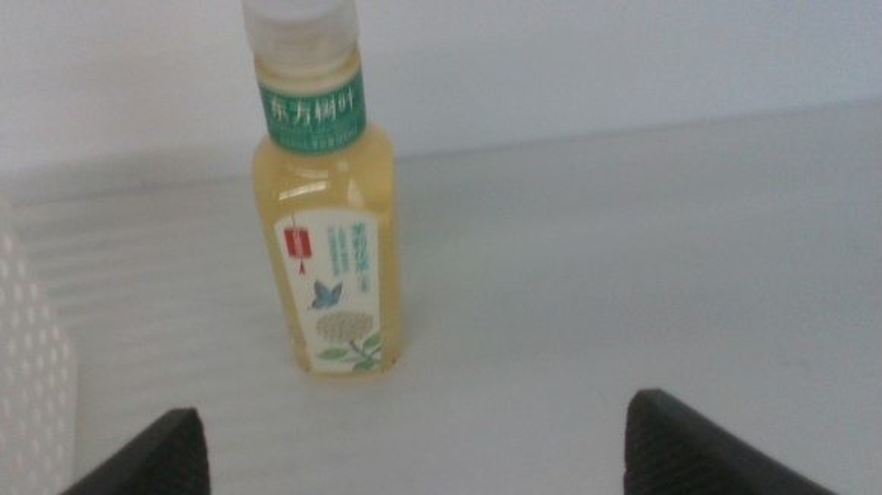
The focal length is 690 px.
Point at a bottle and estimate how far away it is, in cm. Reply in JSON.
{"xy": [325, 154], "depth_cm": 26.3}
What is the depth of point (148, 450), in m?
0.095
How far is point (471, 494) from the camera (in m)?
0.312
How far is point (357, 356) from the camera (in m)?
0.342
